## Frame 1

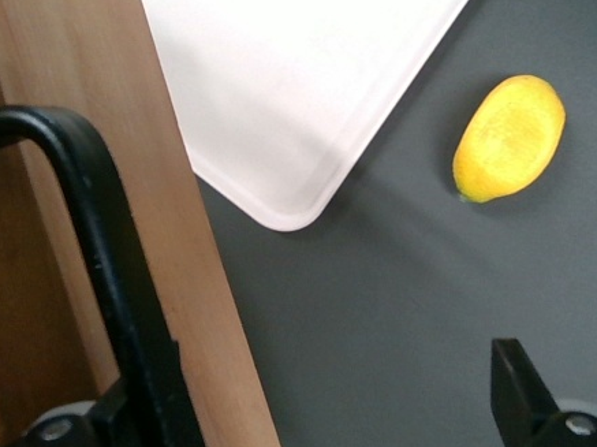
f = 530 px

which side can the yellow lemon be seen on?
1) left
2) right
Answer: 2
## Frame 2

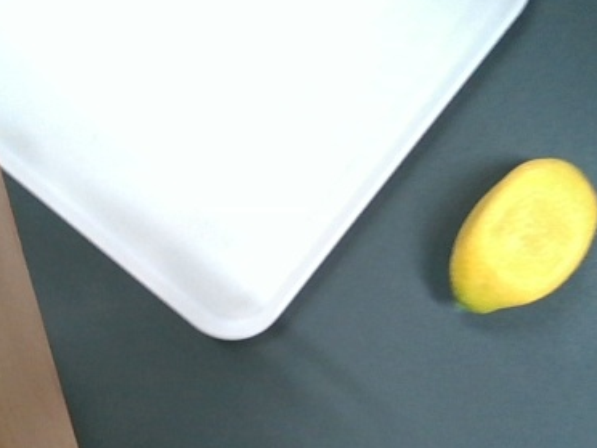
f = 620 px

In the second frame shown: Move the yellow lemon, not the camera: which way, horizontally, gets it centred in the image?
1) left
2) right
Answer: 1
